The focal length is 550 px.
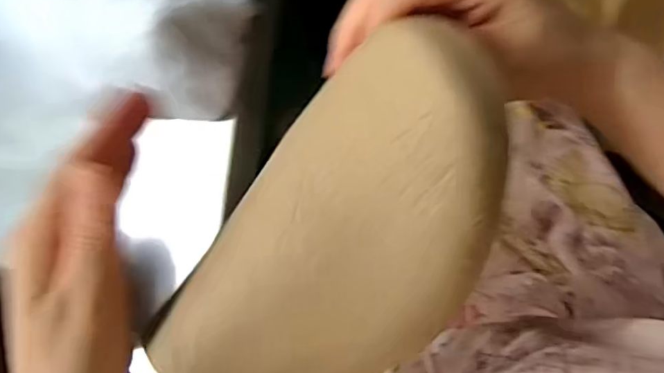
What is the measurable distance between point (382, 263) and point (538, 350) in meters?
0.14

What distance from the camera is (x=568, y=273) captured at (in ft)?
1.54

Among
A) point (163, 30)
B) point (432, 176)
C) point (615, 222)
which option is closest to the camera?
point (432, 176)

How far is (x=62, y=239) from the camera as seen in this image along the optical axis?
22.5 centimetres

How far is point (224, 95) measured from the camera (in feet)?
1.42

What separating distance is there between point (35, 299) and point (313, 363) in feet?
0.38

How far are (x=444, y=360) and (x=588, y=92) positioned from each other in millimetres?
199

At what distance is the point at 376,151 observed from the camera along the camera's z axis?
221 mm

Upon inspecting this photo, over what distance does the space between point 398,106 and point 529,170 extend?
0.38 meters

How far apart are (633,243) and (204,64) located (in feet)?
1.32

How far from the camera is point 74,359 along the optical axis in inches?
8.90

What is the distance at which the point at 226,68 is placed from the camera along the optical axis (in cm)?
42.3

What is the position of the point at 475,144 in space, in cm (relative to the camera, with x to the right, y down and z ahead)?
(5.4, -1.6, 20.5)

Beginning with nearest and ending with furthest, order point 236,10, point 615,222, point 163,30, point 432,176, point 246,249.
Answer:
point 432,176 → point 246,249 → point 163,30 → point 236,10 → point 615,222

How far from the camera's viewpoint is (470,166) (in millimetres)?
207

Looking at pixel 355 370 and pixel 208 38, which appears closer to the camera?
pixel 355 370

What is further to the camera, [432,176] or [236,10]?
[236,10]

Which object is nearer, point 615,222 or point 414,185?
point 414,185

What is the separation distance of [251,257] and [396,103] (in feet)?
0.29

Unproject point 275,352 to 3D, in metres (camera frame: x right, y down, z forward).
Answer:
(-0.024, 0.072, 0.240)

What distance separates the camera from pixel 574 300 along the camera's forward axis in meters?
0.44

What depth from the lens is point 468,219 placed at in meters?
0.21

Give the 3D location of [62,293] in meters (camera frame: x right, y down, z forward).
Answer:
(-0.107, 0.043, 0.226)
